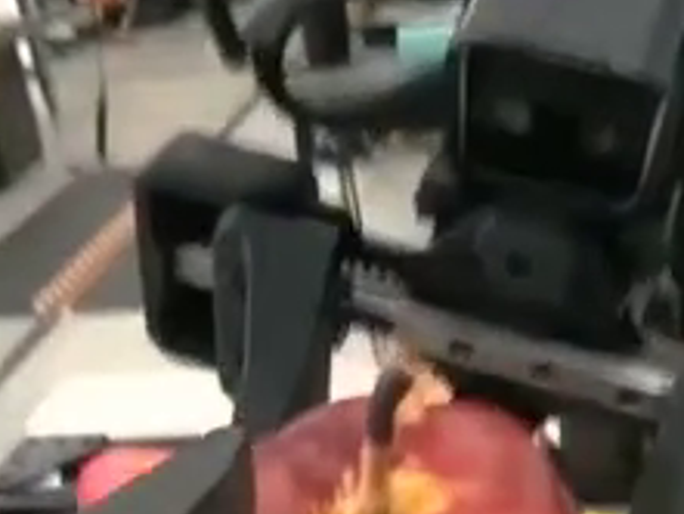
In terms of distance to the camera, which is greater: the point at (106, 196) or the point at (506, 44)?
point at (106, 196)
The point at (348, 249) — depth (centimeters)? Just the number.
24.4
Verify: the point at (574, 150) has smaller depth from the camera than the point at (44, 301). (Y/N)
Y.
